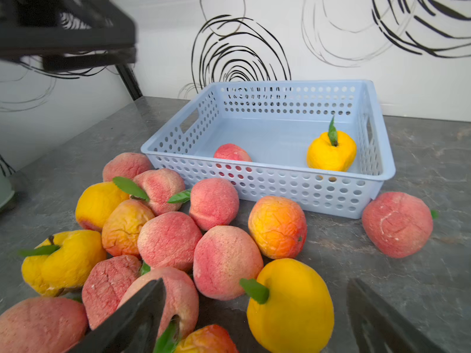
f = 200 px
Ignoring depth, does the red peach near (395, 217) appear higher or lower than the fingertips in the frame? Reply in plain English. In the frame, the red peach near (395, 217) appears higher than the fingertips.
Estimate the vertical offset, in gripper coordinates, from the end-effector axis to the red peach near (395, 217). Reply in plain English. It's 4.0 centimeters down in the gripper's frame.
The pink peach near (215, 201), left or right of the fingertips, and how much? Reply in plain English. It's 5.0 centimeters left.
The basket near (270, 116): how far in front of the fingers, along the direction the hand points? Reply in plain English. 40.6 centimeters or so.
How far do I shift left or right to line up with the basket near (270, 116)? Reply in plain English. About 3.1 centimeters right.
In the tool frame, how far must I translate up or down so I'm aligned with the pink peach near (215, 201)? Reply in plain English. Go 4.6 centimeters down.
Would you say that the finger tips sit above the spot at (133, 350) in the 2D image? Yes.
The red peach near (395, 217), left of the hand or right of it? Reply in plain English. Going by the photo, right.
